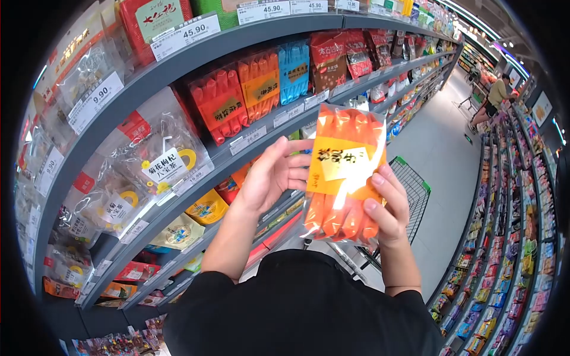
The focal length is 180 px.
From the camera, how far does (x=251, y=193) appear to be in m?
0.27

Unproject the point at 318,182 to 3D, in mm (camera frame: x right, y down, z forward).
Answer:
(30, -9, 224)

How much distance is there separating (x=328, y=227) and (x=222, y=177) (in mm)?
300

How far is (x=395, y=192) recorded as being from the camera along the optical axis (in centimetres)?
19.8

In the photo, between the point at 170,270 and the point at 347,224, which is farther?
the point at 170,270

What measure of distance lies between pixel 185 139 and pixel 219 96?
0.363 feet

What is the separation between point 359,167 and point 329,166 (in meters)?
0.04

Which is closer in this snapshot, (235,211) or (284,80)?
(235,211)

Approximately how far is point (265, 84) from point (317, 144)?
250 mm

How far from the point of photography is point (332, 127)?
0.24 meters

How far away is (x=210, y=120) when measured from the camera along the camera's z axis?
341 millimetres

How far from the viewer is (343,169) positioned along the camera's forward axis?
22.2cm

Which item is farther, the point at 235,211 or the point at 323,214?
the point at 235,211

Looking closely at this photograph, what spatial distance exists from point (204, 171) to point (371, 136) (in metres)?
0.34

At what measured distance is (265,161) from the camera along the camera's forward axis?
0.819ft

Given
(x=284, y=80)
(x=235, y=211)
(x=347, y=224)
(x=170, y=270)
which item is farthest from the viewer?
(x=170, y=270)

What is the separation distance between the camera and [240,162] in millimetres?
431

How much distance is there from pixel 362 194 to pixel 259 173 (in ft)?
0.47

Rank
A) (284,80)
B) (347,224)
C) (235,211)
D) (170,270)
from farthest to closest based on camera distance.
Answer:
(170,270) → (284,80) → (235,211) → (347,224)

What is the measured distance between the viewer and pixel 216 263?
0.34 m

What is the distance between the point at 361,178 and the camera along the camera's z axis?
8.65 inches

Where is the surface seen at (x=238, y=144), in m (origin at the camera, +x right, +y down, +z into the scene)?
(-0.126, -0.102, 0.390)

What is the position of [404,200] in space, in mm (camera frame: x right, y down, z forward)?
(139, 14, 199)
